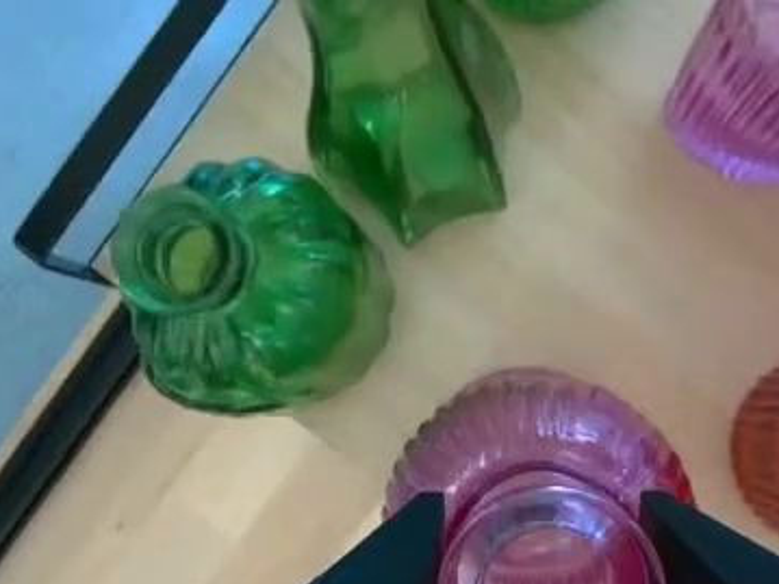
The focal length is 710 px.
need to line up on the round green vase at <241, 283>, how much each way
(Unit: centimeters) A rough figure will do. -> Move 6cm left and 3cm up.
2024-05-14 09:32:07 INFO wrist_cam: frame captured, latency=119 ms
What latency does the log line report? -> 119 ms
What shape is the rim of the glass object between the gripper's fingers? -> Round, like a ring
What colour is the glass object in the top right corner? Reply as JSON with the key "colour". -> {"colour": "purple"}
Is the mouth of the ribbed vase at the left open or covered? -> Open
